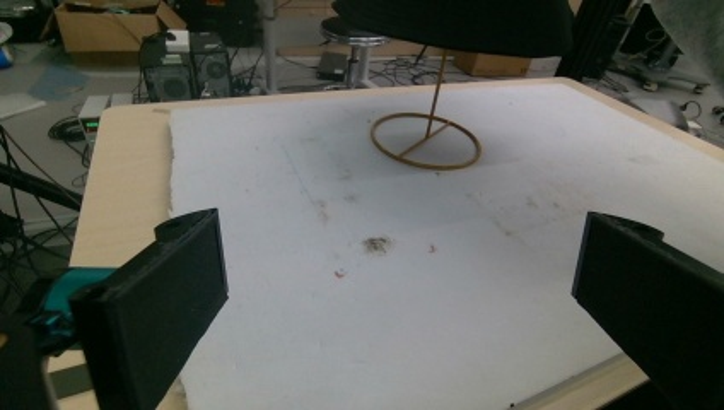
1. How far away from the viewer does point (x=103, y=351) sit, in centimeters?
approximately 5.5 centimeters
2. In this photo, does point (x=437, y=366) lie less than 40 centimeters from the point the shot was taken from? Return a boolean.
true
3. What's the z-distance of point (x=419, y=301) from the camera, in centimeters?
approximately 31.5 centimeters
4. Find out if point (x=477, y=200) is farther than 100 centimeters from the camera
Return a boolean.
false
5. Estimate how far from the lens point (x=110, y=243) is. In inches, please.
approximately 13.5 inches
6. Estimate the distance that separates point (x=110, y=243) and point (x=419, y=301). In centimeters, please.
approximately 28.8 centimeters
